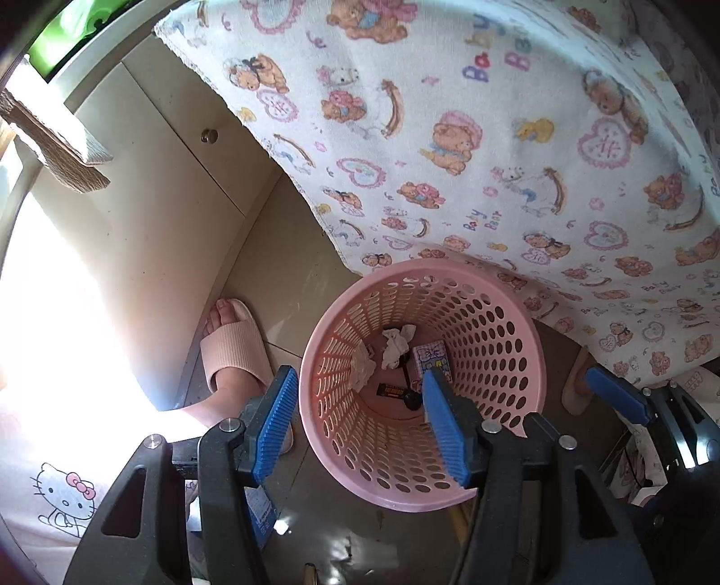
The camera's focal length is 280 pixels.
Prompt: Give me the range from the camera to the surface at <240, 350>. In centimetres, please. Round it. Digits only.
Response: 39

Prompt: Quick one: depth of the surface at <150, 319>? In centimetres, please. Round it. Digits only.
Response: 29

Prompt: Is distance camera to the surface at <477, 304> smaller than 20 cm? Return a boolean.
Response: False

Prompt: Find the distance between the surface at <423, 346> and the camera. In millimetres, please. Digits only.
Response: 424

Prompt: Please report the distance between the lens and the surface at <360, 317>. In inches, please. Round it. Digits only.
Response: 12

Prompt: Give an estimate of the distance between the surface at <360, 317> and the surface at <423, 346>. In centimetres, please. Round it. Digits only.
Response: 16

